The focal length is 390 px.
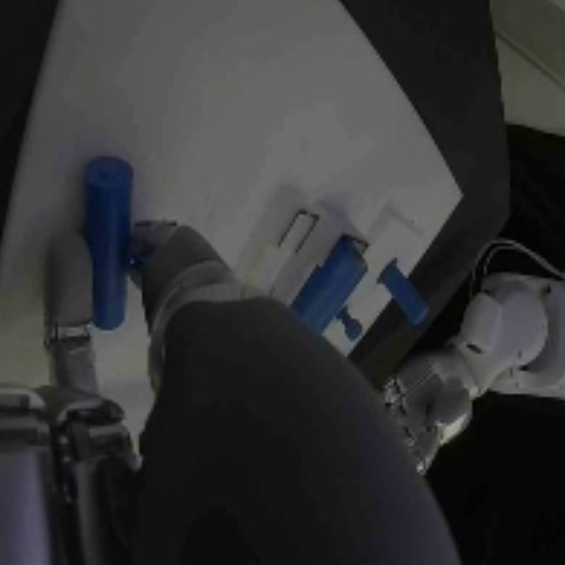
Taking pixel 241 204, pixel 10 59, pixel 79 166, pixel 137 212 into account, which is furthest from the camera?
pixel 241 204

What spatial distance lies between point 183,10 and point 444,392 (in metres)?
0.39

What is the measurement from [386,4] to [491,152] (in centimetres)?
28.0

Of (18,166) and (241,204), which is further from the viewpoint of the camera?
(241,204)

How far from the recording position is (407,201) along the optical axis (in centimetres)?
28.8

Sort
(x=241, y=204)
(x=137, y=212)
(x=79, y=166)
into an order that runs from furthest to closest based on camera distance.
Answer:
(x=241, y=204)
(x=137, y=212)
(x=79, y=166)

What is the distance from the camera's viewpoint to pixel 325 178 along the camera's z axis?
19.6 cm

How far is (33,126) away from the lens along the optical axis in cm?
8.4

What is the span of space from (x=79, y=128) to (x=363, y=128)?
0.14 meters

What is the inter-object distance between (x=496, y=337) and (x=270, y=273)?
0.32 meters

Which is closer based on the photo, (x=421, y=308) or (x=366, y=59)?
(x=366, y=59)

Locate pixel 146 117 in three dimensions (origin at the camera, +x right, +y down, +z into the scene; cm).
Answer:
(-3.8, -4.0, 10.8)

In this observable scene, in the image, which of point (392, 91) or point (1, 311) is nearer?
point (1, 311)

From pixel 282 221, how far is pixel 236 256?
0.081 feet

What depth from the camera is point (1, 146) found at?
8.2cm

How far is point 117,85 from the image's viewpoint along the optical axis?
0.316 ft

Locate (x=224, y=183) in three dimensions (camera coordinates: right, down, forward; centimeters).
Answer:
(-2.1, -3.0, 14.9)

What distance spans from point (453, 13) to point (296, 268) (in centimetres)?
14.5

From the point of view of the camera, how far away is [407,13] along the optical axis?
0.17 metres

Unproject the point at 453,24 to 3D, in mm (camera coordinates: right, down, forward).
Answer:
(102, -115, 205)

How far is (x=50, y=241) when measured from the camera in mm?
106

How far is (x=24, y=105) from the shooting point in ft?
0.27

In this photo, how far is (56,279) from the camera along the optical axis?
104 millimetres
